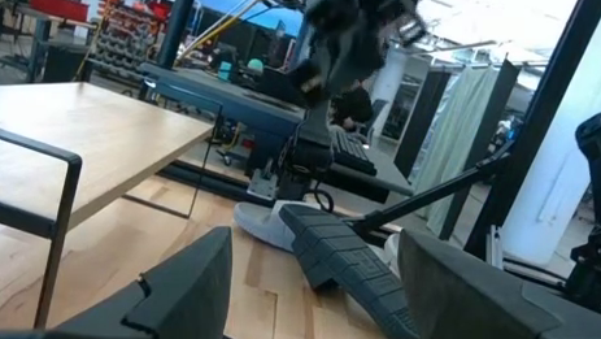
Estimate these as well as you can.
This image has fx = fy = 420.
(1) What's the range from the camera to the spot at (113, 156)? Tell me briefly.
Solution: 36.8 cm, roughly.
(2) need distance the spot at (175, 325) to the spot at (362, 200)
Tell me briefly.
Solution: The distance is about 111.0 cm.
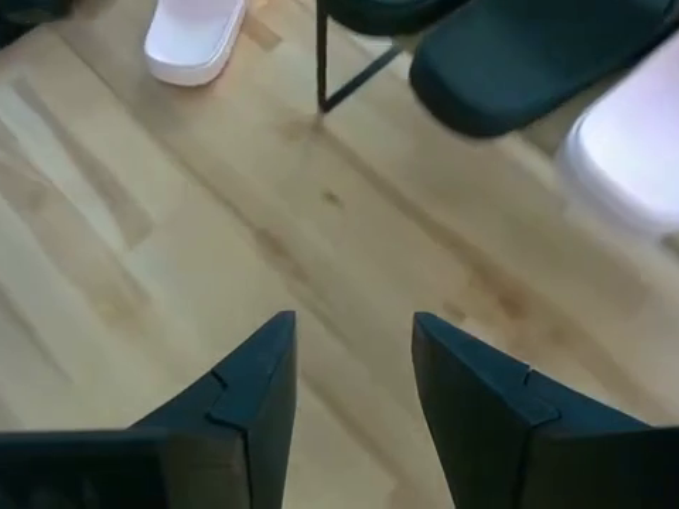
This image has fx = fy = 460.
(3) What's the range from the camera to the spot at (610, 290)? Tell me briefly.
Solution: 38.7 cm, roughly.
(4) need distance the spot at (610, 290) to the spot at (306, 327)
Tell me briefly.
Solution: The distance is about 25.2 cm.
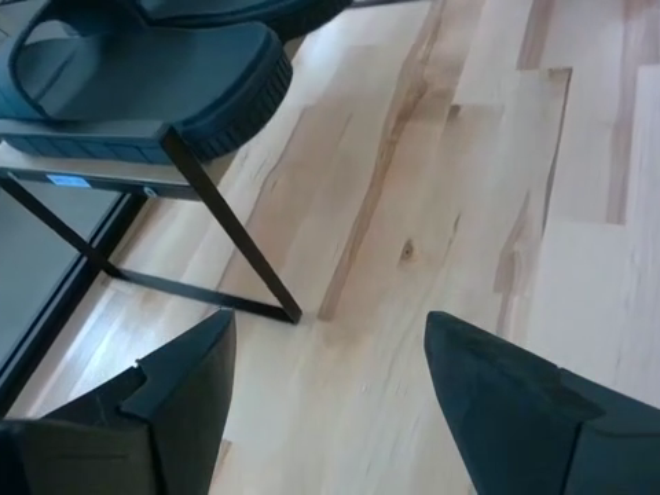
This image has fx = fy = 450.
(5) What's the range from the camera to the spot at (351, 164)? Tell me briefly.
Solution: 39.0 cm, roughly.
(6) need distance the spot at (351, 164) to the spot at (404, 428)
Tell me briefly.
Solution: The distance is about 22.2 cm.
